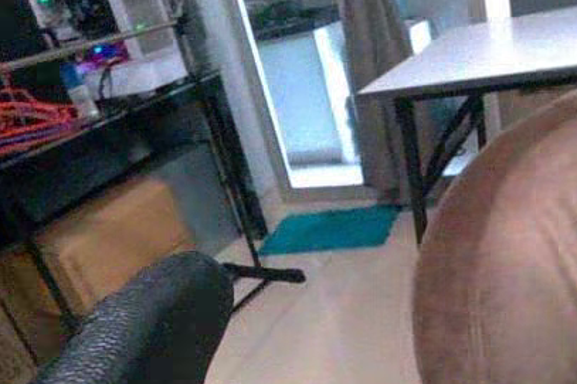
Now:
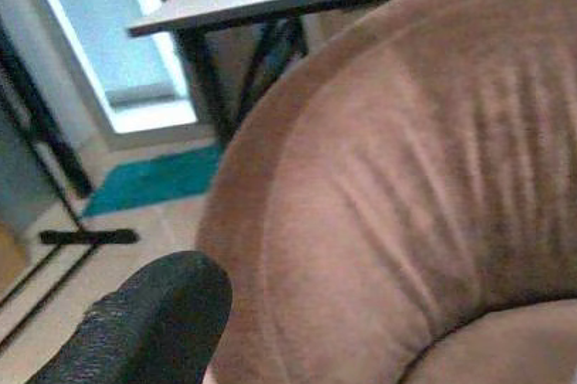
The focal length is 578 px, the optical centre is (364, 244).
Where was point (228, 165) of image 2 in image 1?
[451, 200]
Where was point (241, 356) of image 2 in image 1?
[451, 354]
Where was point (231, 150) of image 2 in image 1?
[452, 190]
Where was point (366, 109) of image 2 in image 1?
[570, 167]
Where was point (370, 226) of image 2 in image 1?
[566, 264]
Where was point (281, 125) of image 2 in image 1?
[498, 172]
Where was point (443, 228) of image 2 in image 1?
out of view
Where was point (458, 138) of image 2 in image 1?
out of view
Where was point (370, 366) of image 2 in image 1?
out of view
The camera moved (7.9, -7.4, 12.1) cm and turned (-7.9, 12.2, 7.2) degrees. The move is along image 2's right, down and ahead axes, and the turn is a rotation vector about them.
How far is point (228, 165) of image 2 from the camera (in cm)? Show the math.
Same point in image 1: (451, 200)
Lens distortion: small
Corrected for the turn = (451, 200) rotated by (7.9, -12.2, -7.2) degrees = (317, 116)
Shift in x = 317 − 228 = 89 px
Pixels from centre = 317 − 364 = -47 px
Depth = (focal length × move right − pixels from centre × move ahead) / shift = (578 × 7.9 − (-47) × 12.1) / 89 = (4566.2 − (-568.7)) / 89 = 5134.9 / 89 = 57.7 cm
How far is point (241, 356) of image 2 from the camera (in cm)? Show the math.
Same point in image 1: (451, 354)
Lens distortion: small
Corrected for the turn = (451, 354) rotated by (7.9, -12.2, -7.2) degrees = (335, 268)
Shift in x = 335 − 241 = 94 px
Pixels from centre = 335 − 364 = -29 px
Depth = (focal length × move right − pixels from centre × move ahead) / shift = (578 × 7.9 − (-29) × 12.1) / 94 = (4566.2 − (-350.9)) / 94 = 4917.1 / 94 = 52.3 cm
